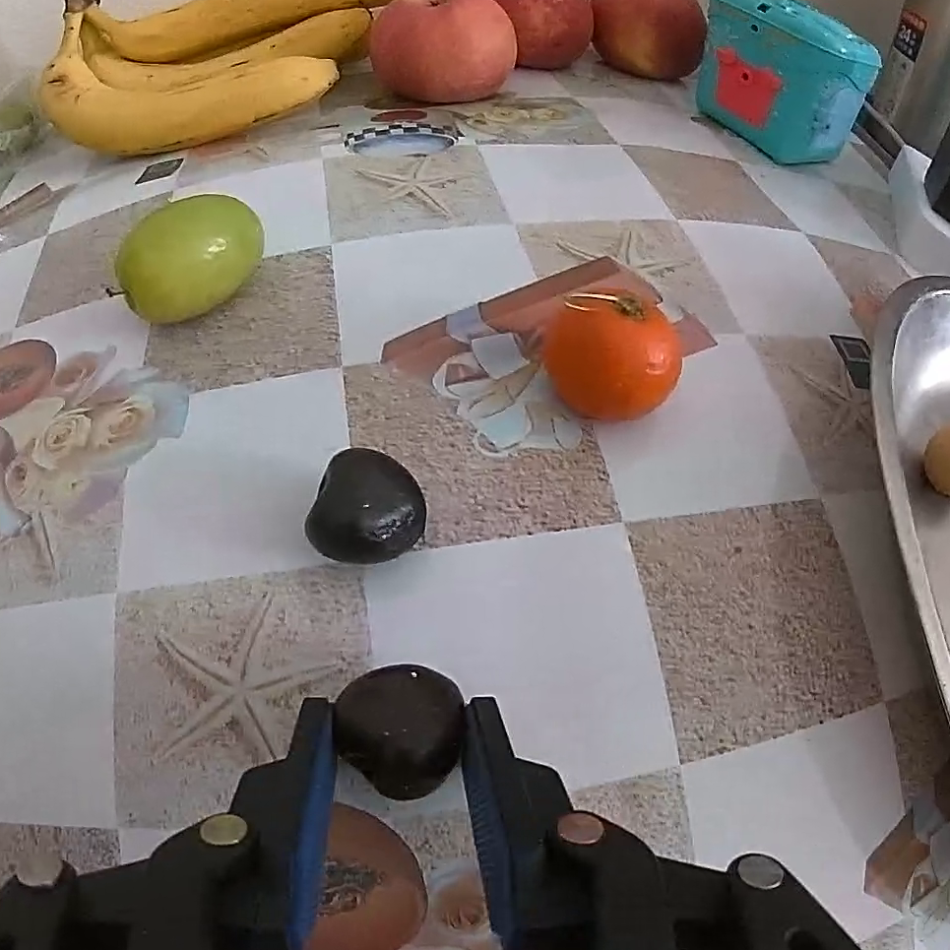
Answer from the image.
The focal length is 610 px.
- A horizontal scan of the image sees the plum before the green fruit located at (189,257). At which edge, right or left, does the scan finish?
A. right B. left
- B.
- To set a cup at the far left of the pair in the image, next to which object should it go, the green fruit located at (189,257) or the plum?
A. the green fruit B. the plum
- A.
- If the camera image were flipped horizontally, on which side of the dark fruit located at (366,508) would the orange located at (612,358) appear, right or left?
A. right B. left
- B.
